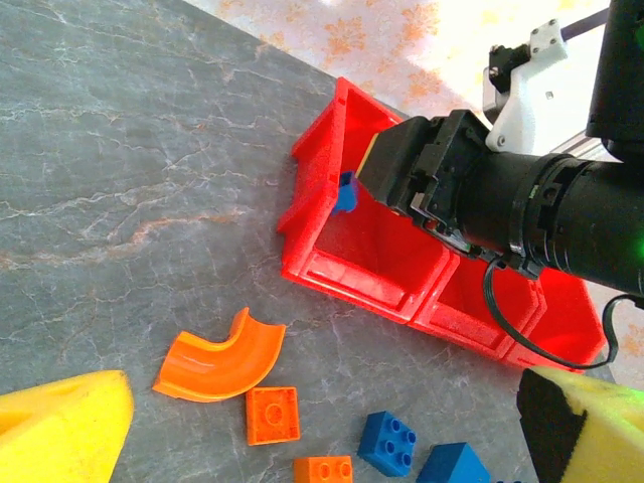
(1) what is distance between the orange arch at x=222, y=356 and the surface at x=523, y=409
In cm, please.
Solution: 18.8 centimetres
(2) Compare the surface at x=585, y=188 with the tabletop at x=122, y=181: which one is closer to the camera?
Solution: the surface at x=585, y=188
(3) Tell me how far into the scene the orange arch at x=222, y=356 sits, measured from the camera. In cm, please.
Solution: 24.2 centimetres
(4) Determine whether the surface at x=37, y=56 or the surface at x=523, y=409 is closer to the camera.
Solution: the surface at x=523, y=409
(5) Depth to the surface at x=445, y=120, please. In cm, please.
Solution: 22.1 centimetres
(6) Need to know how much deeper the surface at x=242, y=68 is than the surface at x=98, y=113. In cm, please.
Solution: 11.7 centimetres
